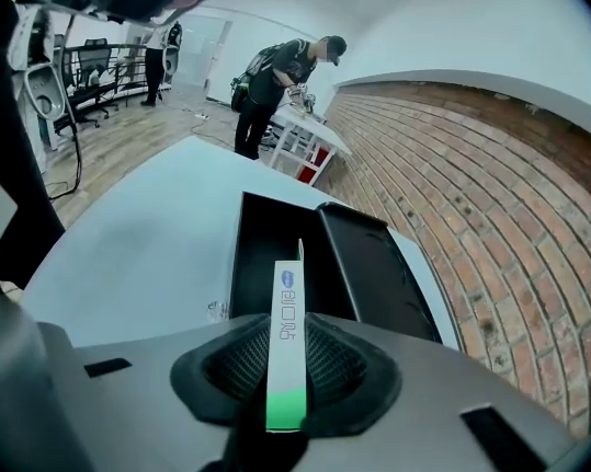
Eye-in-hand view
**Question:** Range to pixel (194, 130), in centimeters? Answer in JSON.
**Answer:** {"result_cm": 177.8}

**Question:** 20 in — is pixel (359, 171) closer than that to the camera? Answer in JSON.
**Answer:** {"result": false}

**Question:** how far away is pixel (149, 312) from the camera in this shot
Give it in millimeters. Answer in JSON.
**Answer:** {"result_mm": 104}

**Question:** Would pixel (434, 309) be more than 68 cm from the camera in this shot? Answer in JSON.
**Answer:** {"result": false}

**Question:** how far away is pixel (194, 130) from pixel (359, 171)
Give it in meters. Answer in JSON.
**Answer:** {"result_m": 2.145}

